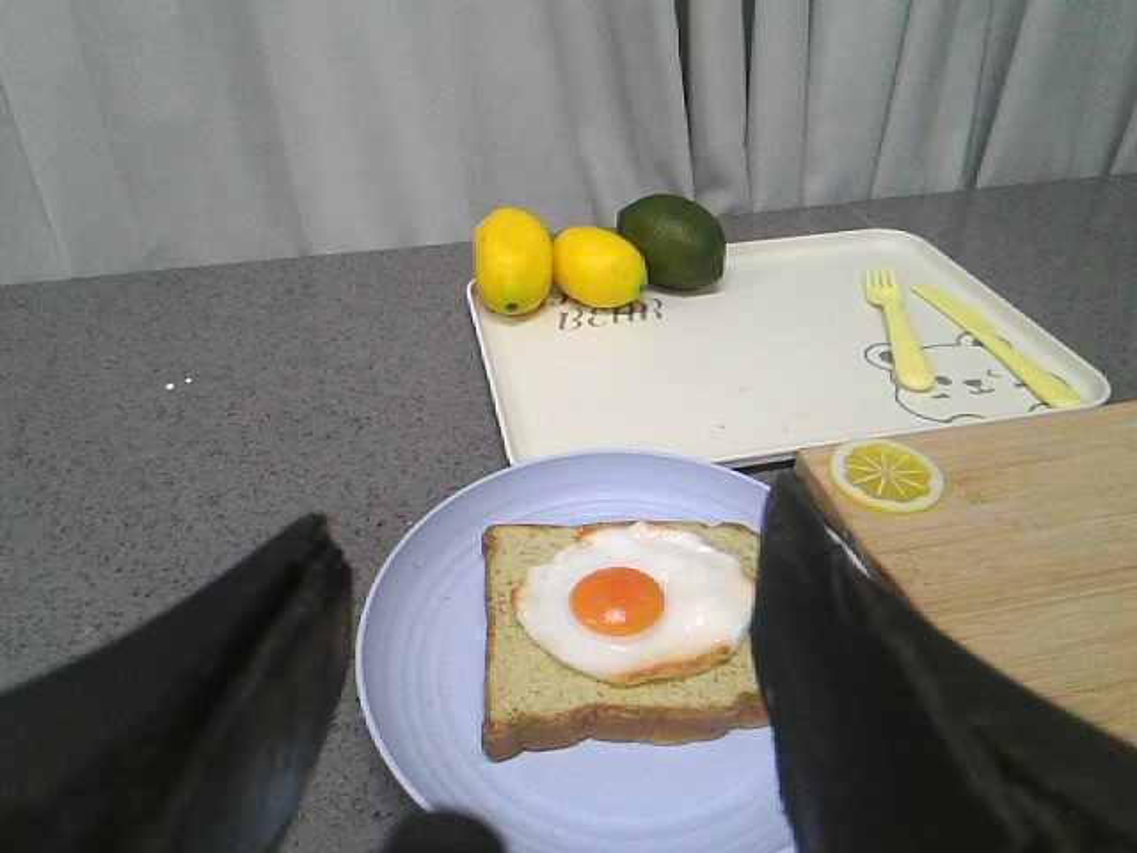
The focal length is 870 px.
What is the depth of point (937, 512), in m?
0.444
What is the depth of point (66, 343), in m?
0.624
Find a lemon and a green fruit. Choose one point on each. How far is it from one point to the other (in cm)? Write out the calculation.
Lemon: pixel (597, 267), depth ≈ 62.2 cm
Green fruit: pixel (677, 235), depth ≈ 63.7 cm
Offset across the image ≈ 6.4 cm
Depth offset = 63.7 − 62.2 = 1.5 cm
Distance = √(offset across the image² + depth offset²) = √(6.4² + 1.5²) = 6.6 cm
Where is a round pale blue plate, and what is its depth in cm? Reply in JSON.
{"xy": [587, 798], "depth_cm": 33.7}
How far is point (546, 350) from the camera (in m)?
0.606
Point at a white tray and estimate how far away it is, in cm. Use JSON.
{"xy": [755, 368], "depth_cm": 58.4}
